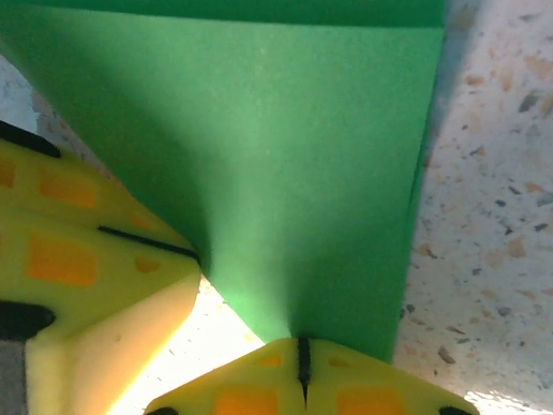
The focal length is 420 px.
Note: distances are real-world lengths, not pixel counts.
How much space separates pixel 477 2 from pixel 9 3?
86 millimetres

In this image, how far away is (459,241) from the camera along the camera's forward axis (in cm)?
6.7

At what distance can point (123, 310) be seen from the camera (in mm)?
64

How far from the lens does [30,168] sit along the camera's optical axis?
78 millimetres

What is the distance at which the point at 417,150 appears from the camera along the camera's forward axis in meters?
0.06

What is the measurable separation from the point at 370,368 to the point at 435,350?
1.4 centimetres

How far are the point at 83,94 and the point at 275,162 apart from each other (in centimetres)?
4.4

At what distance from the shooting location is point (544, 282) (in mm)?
64

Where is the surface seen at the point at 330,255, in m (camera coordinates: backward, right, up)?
(-0.077, 0.010, -0.009)

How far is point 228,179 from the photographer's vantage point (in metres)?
0.08

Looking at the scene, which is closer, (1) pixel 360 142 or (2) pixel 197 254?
(1) pixel 360 142

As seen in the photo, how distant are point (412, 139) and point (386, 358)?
0.05m

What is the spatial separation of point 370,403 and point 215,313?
4.6 cm

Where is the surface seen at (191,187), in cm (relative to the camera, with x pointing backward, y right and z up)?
(-8.3, -1.7, 0.4)

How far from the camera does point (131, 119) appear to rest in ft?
0.27

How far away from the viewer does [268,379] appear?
0.07 m

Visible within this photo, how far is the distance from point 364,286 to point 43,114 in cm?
8.1

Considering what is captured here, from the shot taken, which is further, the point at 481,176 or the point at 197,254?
the point at 197,254

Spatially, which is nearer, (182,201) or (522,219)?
(522,219)

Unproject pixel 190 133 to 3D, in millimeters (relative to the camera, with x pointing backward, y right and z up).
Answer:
(-78, -16, 14)

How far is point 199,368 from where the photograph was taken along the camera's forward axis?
11.3 cm
